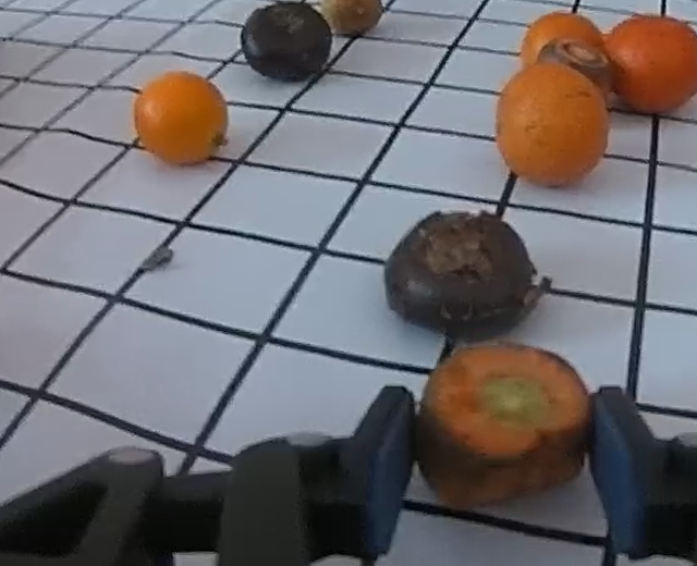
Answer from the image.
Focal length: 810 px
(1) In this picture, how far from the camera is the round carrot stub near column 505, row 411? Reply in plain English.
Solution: The distance from the camera to the round carrot stub near column 505, row 411 is 13 cm.
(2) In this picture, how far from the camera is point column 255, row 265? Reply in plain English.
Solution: The distance from the camera to point column 255, row 265 is 24 cm.
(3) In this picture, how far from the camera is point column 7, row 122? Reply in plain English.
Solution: The distance from the camera to point column 7, row 122 is 33 cm.
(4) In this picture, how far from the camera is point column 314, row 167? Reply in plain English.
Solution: The distance from the camera to point column 314, row 167 is 28 cm.
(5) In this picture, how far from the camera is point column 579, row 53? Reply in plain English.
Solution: The distance from the camera to point column 579, row 53 is 29 cm.
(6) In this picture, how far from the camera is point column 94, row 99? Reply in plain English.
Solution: The distance from the camera to point column 94, row 99 is 34 cm.
